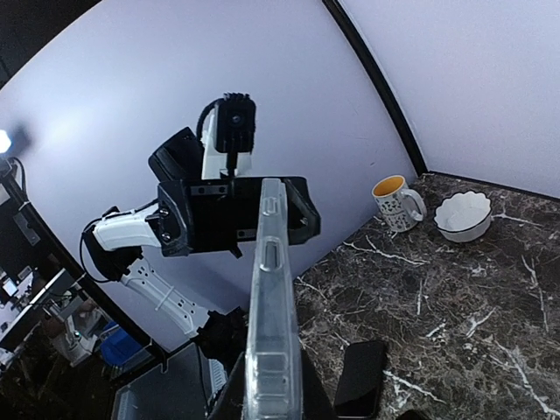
Depth reading at the point at <280, 45>?
(A) 71.9cm
(B) 152.3cm
A
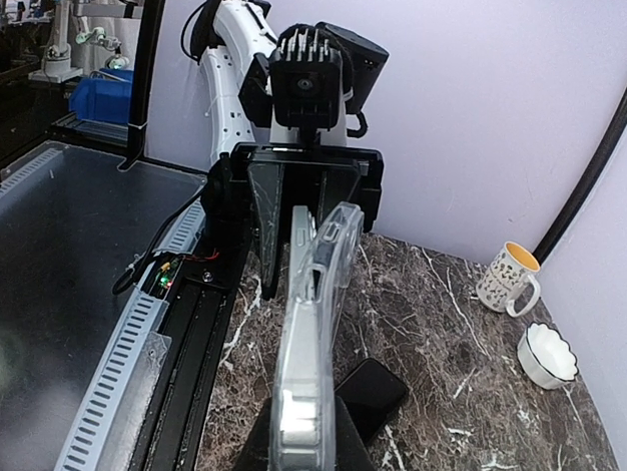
Depth reading at the point at <233, 219>?
(A) 12.9cm
(B) 30.5cm
(C) 46.9cm
(D) 19.9cm
C
